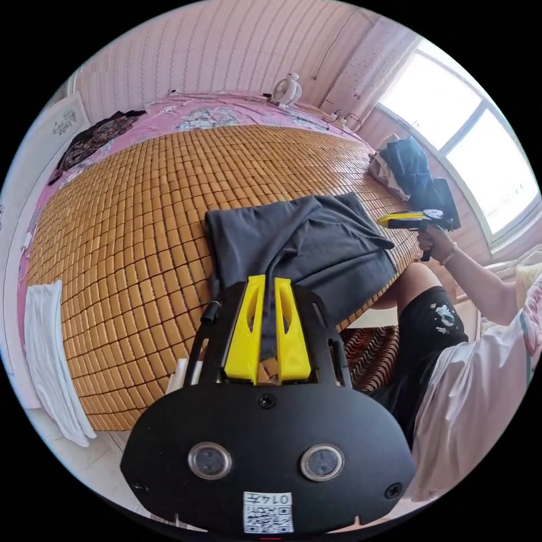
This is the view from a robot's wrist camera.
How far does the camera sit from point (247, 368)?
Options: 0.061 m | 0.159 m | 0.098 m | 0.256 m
0.061 m
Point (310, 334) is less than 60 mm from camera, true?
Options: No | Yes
No
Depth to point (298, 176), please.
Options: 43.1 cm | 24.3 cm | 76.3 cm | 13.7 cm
43.1 cm
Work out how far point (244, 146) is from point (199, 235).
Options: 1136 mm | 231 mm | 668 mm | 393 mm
393 mm
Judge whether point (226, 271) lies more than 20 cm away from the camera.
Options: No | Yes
Yes
